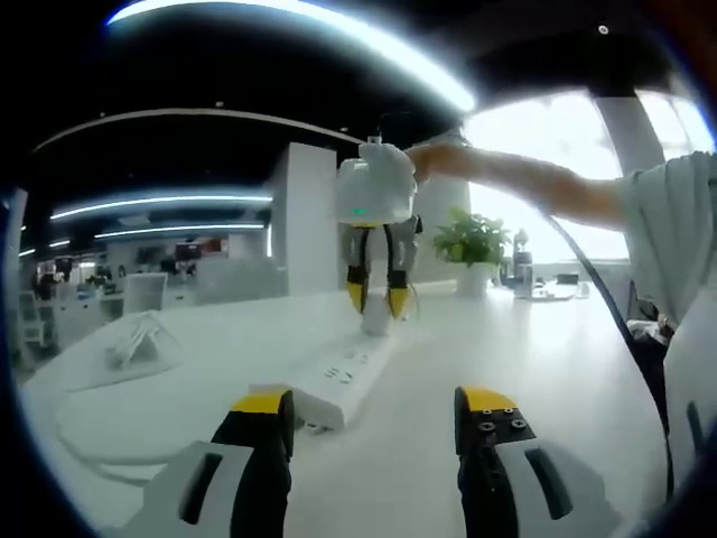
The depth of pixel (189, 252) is 351 cm.
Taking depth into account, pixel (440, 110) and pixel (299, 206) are 188 cm apart.
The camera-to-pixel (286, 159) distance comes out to 232 cm.
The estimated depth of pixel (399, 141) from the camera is 259 cm.
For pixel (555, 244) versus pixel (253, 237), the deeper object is pixel (253, 237).
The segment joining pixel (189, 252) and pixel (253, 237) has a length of 137 cm.
